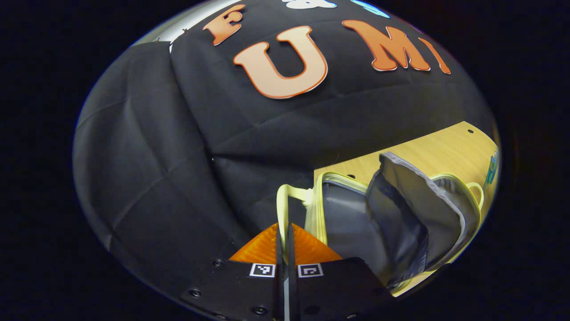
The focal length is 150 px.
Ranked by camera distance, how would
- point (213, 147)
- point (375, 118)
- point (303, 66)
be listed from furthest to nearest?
1. point (213, 147)
2. point (375, 118)
3. point (303, 66)

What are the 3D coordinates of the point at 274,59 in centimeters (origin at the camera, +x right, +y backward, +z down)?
(-3.8, -39.4, -43.3)

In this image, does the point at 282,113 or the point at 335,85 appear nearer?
the point at 335,85

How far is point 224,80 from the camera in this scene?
45.5 cm

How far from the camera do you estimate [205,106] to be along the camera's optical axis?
514 millimetres

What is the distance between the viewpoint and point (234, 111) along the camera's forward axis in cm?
52.7

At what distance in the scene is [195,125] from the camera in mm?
548

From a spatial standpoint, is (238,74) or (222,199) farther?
(222,199)

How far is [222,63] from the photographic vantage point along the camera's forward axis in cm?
40.8

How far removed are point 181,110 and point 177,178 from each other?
1.135 feet

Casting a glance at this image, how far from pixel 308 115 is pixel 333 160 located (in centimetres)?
28.5

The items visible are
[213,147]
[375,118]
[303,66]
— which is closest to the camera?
[303,66]

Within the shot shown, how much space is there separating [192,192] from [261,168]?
345mm

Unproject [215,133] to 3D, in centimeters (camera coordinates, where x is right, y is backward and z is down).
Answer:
(-31.1, -57.8, -15.0)

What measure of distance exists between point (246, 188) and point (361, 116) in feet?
2.108

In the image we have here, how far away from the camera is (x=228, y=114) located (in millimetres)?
534

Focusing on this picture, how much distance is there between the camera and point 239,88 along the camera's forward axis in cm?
47.3

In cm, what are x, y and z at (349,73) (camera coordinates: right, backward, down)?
(23.7, -38.5, -37.2)

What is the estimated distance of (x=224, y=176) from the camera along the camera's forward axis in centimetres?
63.7

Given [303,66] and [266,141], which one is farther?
[266,141]

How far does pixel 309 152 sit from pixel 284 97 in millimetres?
288

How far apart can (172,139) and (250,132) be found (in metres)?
0.355

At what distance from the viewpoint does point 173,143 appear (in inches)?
18.40
